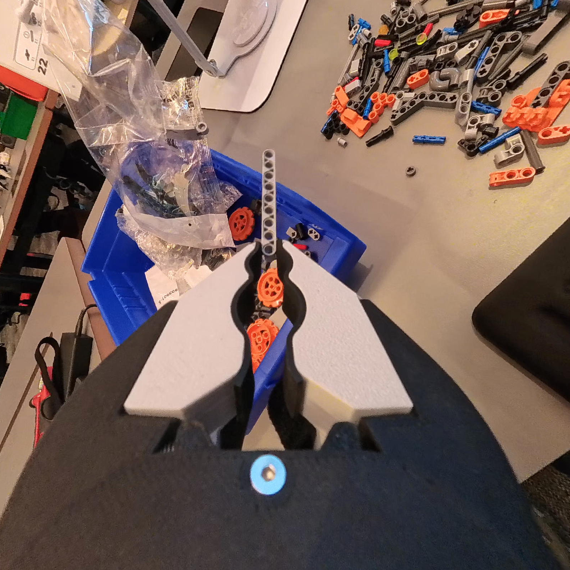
### What's the front-to-back distance from the point at (541,259) to the point at (217,15), relative to the camera?
25.4 cm

### Need the closer of the point at (531,189) and the point at (64,565) to the camera.
the point at (64,565)

### Between the point at (64,565) and the point at (217,15), how far is it?
61.4 cm

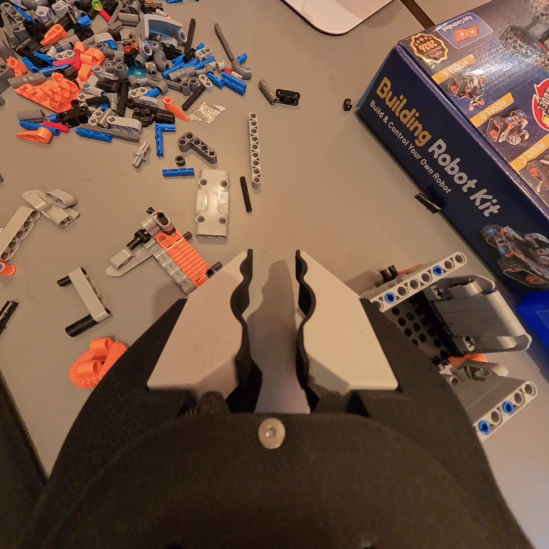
### Need the closer of the point at (284,109) and the point at (449,378) to the camera.
the point at (449,378)

### Between the point at (454,281) and the point at (187,353), how far is it?
15.0 cm

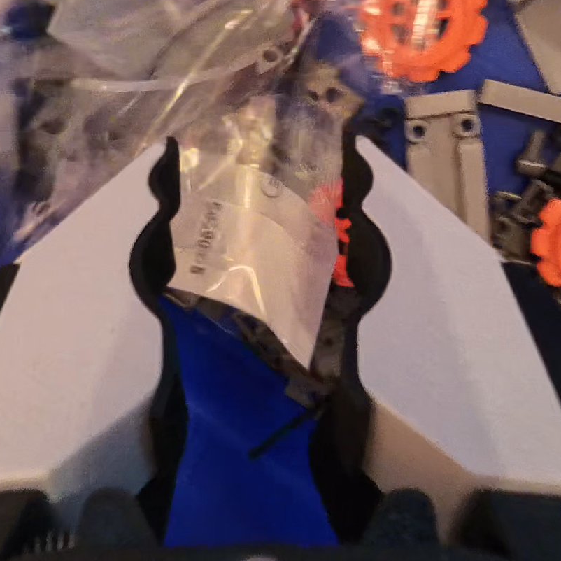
### Need the closer of the point at (547,22) and the point at (1,350) to the camera.
the point at (1,350)

### Between the point at (397,199) and the point at (325,524), how far is it?
13.0 cm

